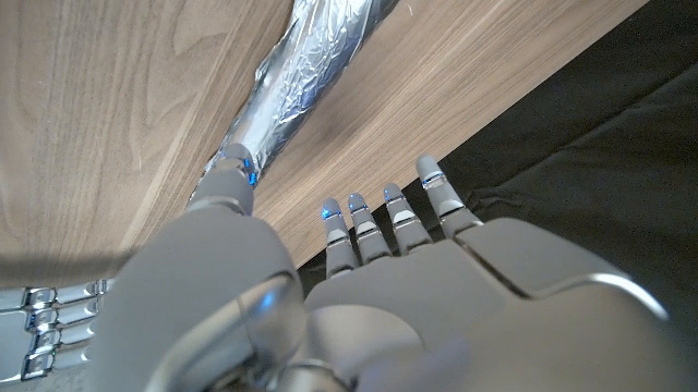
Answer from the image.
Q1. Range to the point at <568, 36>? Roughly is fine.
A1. 11 inches.

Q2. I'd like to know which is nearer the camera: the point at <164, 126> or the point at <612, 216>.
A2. The point at <164, 126>.

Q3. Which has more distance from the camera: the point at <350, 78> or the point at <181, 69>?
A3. The point at <350, 78>.

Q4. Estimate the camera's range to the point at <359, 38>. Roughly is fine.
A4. 7 inches.

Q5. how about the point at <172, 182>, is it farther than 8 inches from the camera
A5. Yes.

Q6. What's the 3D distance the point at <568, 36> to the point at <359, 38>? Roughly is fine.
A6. 12 inches.

